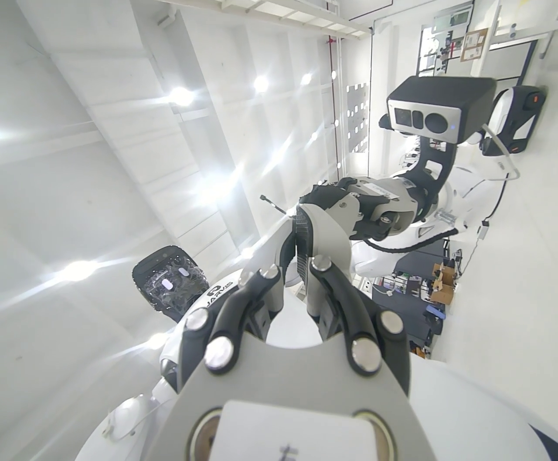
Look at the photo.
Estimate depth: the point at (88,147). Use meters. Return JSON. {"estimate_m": 3.03}
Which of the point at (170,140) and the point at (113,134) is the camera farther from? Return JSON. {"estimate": "point at (170,140)"}
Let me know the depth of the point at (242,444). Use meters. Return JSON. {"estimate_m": 0.04}
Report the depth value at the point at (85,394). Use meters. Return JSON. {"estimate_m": 3.40}
